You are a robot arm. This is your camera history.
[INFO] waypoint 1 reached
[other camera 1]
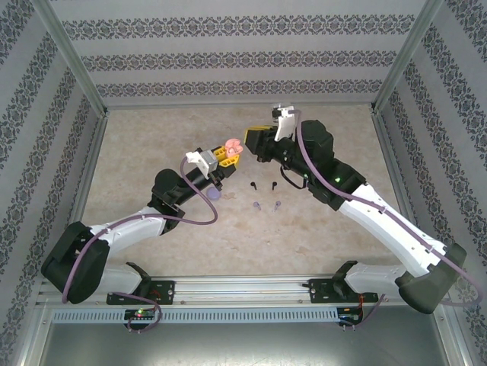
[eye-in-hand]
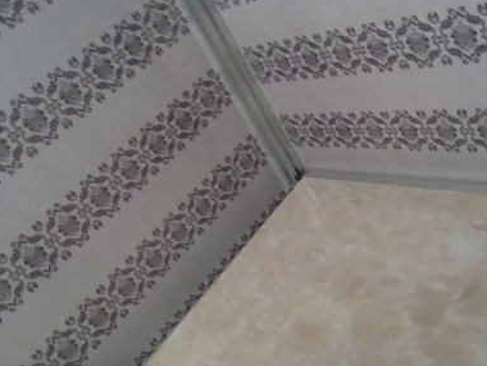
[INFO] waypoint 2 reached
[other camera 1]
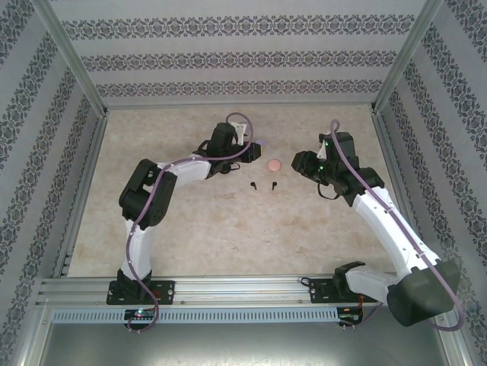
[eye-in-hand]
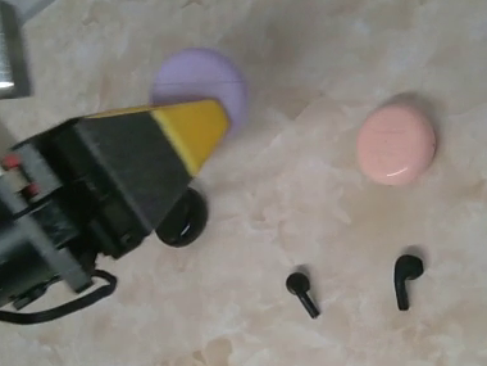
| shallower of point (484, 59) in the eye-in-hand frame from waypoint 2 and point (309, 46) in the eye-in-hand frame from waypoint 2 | Point (484, 59) in the eye-in-hand frame from waypoint 2 |
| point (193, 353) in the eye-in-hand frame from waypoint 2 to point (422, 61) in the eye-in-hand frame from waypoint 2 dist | 26.5cm |
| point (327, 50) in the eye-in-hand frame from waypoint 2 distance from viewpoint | 36.3cm |
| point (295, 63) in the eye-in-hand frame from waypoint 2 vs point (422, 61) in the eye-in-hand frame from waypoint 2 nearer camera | Point (422, 61) in the eye-in-hand frame from waypoint 2 |
